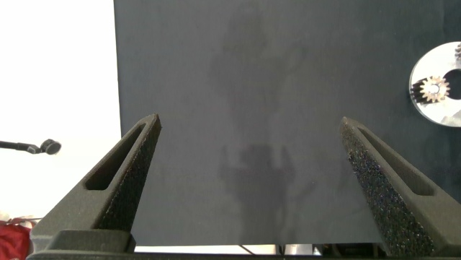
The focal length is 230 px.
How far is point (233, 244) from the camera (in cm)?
43.0
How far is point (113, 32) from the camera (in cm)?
47.4
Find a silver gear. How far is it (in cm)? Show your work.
Location: (434, 87)
Edges: (434, 76), (435, 101)
Size in the image = sqrt((435 - 434)^2 + (101 - 76)^2) = 25 px
Physical size: about 3.9 cm
Depth = focal length * physical size / size in the image = 230 * 3.9 / 25 = 35.9 cm
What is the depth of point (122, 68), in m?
0.465
